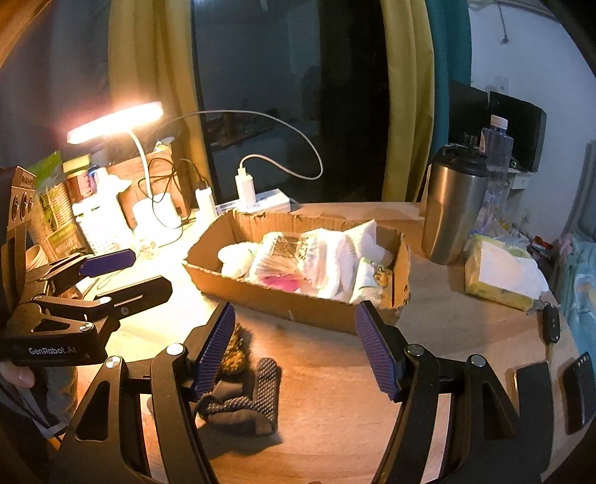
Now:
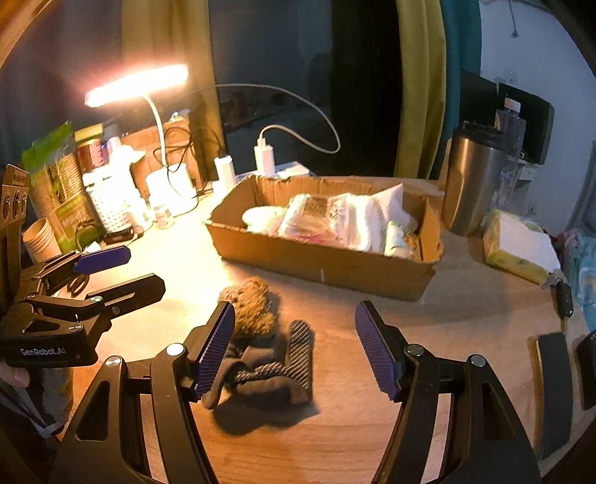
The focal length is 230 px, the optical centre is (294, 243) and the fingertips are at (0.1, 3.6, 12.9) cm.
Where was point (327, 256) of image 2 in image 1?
[292, 300]
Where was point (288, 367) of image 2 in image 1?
[255, 401]
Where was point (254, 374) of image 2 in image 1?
[223, 406]
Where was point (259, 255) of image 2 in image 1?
[232, 294]
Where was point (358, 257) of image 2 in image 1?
[320, 302]
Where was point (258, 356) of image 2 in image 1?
[228, 390]
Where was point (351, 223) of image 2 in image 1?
[321, 262]
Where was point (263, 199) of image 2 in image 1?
[241, 233]
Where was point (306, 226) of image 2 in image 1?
[276, 266]
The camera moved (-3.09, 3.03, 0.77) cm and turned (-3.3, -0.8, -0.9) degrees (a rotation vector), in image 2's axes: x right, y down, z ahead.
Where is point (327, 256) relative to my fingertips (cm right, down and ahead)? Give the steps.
Match in image 1: (292, 300)
Lens distortion: small
With the camera's turn undone = (292, 300) rotated by (3.3, 0.8, 0.9) degrees = (294, 286)
Shift in x = 294 − 327 = -33 px
Pixels from centre = 294 − 294 = 0 px
Depth = (focal length × move right − pixels from centre × move ahead) / shift = (230 × (-3.09) − 0 × 0.77) / (-33) = (-710.7 − 0) / (-33) = -710.7 / (-33) = 21.5 cm
Right of the camera = (x − centre x) × depth / focal length = (327 − 294) × 21.5 / 230 = 3.1 cm
Down from the camera = (y − centre y) × depth / focal length = (256 − 243) × 21.5 / 230 = 1.2 cm
From the fingertips = (right, down, depth) − fingertips = (3.1, 1.2, 21.5) − (0.1, 3.6, 12.9) = (3.0, -2.4, 8.6) cm
If I closed now, would that point be between the fingertips? no
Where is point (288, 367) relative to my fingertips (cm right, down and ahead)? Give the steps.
Match in image 1: (255, 401)
Lens distortion: too large to triangulate
Depth by eye ≈ 17.4 cm
Right of the camera ≈ -0.5 cm
Down from the camera ≈ 10.5 cm
From the fingertips = (right, down, depth) − fingertips = (-0.5, 10.5, 17.4) − (0.1, 3.6, 12.9) = (-0.6, 6.9, 4.5) cm
If I closed now, would that point be between the fingertips? no
